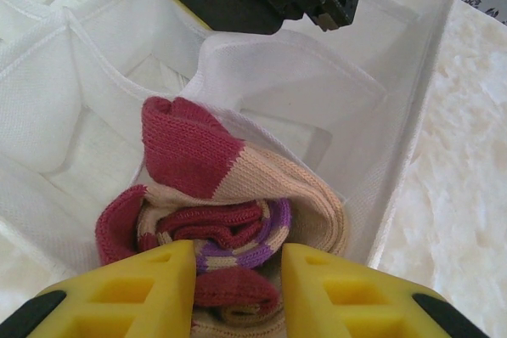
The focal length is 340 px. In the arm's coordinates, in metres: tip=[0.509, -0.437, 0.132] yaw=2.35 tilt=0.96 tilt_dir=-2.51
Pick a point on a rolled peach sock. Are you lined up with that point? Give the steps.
Rolled peach sock: pixel (223, 211)
Spot straight below the gripper: (237, 259)
Error right in the image ≈ -0.004 m
Error up in the image ≈ 0.015 m
Image right, in the arm's axes = (cos(yaw), sin(yaw)) = (cos(2.35), sin(2.35)) = (-0.703, 0.711)
Image up, in the arm's axes = (-sin(yaw), cos(yaw)) = (-0.711, -0.703)
Move = error right · image right + error up · image up = -0.004 · (-0.703, 0.711) + 0.015 · (-0.711, -0.703) = (-0.008, -0.013) m
Goal = tip + move = (0.509, -0.437) + (-0.008, -0.013) = (0.501, -0.450) m
Length of the move = √((-0.008)² + (-0.013)²) = 0.015 m
Lined up (within 0.02 m)? 0.015 < 0.02, so yes
